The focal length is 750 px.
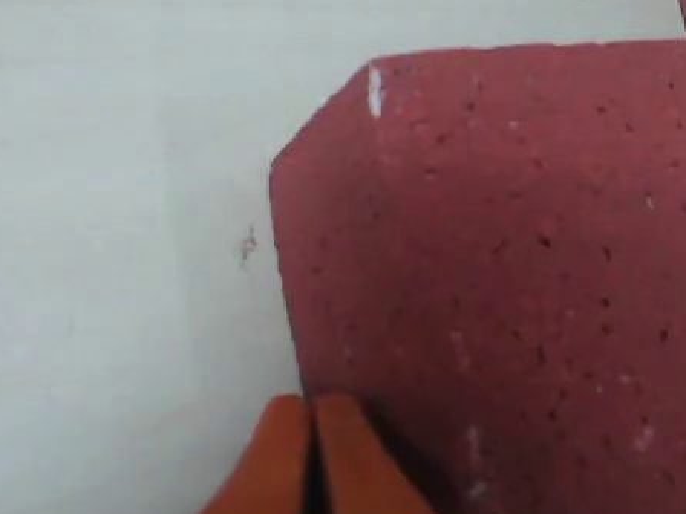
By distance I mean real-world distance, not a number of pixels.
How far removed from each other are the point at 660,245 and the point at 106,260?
0.10 metres

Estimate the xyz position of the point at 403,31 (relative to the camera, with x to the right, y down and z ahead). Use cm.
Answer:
(1.4, -5.2, 17.4)

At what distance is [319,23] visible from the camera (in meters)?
0.17

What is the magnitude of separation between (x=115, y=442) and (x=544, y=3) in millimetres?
147

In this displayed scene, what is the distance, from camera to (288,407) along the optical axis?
0.11 m

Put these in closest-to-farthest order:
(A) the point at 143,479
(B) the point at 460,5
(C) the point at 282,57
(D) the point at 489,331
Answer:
(D) the point at 489,331, (A) the point at 143,479, (C) the point at 282,57, (B) the point at 460,5

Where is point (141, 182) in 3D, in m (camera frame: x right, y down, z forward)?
(-0.038, -0.014, 0.142)

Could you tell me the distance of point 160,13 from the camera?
0.494 ft

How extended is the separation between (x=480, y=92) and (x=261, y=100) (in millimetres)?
55

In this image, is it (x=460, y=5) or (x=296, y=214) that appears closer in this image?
(x=296, y=214)

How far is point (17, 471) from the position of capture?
12.4 cm

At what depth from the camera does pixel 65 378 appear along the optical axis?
130mm

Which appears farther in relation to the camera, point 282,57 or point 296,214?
point 282,57

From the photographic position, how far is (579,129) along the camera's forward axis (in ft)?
0.40

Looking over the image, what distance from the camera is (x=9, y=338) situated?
0.13 m

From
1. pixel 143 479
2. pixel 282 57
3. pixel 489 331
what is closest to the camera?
pixel 489 331

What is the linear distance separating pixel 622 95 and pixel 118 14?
0.10 metres

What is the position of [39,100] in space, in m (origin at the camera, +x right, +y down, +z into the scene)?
(-0.056, -0.029, 0.137)

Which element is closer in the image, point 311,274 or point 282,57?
point 311,274

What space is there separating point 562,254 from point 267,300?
5.8 cm

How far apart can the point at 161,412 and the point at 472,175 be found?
0.228 feet

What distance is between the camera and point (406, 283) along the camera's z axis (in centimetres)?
10.9

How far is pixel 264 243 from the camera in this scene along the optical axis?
0.491 feet
